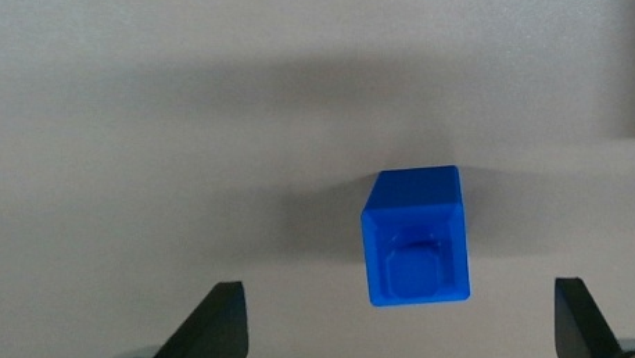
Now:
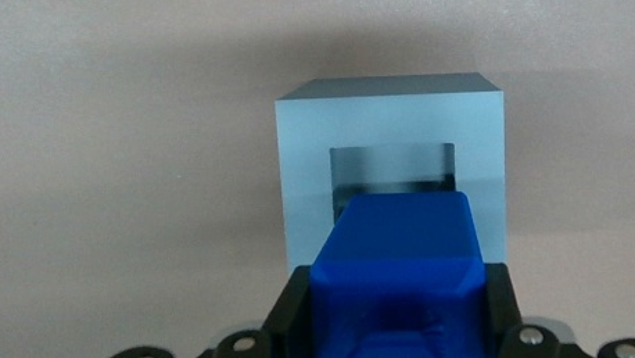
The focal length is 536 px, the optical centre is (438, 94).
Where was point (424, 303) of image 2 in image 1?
moved
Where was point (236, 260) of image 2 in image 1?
[567, 136]
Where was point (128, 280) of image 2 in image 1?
[458, 150]
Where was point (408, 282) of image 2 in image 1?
moved
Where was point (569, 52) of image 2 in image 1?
out of view
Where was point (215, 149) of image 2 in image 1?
[562, 21]
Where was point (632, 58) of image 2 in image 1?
out of view
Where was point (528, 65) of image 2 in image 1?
out of view
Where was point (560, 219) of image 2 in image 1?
out of view
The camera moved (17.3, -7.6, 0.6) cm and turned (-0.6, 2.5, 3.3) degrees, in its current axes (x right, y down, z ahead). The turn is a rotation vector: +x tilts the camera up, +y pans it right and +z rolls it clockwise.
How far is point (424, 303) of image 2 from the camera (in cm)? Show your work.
In image 1: it moved, so can't triangulate
Depth ≈ 13.7 cm
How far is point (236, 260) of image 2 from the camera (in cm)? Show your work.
In image 1: (567, 136)
Lens distortion: small
Corrected for the turn = (567, 136) rotated by (0.6, -2.5, -3.3) degrees = (544, 123)
Disparity in x = 544 − 236 = 308 px
Pixels from centre = 544 − 438 = 106 px
Depth = (focal length × move right − pixels from centre × move ahead) / disparity = (536 × 17.3 − 106 × 0.6) / 308 = (9272.8 − 63.6) / 308 = 9209.2 / 308 = 29.9 cm
